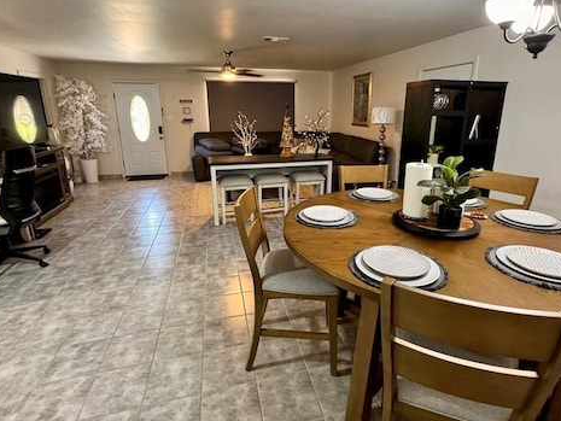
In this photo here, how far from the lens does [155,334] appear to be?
2037 millimetres

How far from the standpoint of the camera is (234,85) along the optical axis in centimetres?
666

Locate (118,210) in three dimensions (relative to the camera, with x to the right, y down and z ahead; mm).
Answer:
(-2268, -28, 4431)

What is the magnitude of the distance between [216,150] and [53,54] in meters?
2.90

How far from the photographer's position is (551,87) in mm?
2397

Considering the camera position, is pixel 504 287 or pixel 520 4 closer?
pixel 504 287

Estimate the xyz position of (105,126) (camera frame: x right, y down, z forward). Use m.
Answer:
(-3.51, -1.74, 6.21)

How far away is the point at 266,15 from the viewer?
2603 mm

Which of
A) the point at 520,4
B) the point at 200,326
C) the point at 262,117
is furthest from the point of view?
the point at 262,117

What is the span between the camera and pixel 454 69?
3485mm

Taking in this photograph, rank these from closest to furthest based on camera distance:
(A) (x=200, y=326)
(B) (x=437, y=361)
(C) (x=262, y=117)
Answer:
(B) (x=437, y=361) → (A) (x=200, y=326) → (C) (x=262, y=117)

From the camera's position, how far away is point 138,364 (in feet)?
5.96

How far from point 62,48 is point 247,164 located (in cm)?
323

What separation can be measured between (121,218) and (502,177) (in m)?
4.19

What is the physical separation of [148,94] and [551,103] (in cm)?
655

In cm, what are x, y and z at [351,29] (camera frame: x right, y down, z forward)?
(77, -196, 309)

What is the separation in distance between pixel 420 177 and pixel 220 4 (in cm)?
209

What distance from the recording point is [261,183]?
3670 mm

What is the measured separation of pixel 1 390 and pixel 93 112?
5.44 m

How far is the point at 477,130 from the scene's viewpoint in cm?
303

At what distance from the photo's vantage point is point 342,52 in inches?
176

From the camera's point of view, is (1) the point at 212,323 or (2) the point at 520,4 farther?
(1) the point at 212,323

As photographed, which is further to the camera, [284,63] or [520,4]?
[284,63]
